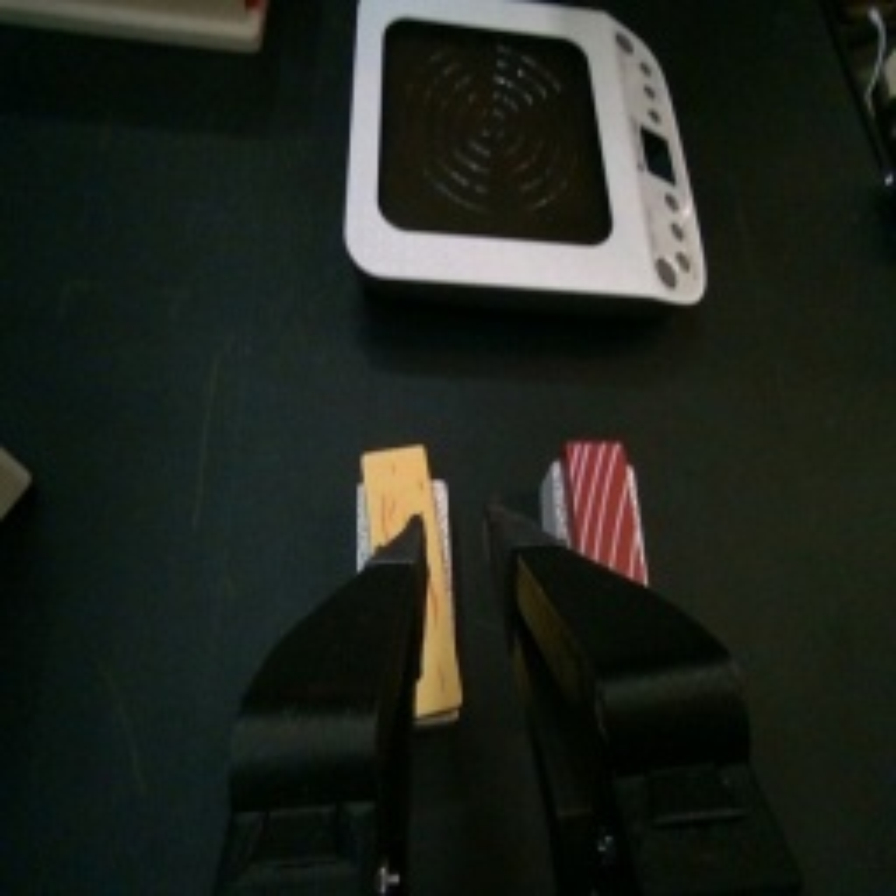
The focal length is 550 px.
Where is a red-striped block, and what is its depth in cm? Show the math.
Location: (603, 512)
Opposite edges: (540, 512), (638, 512)
Size in pixels = 638 - 540 = 98 px
True size: about 4.0 cm
Distance = focal length * true size / size in pixels = 550 * 4.0 / 98 = 22.4 cm
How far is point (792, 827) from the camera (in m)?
0.212
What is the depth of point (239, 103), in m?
0.295
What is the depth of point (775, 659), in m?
0.231
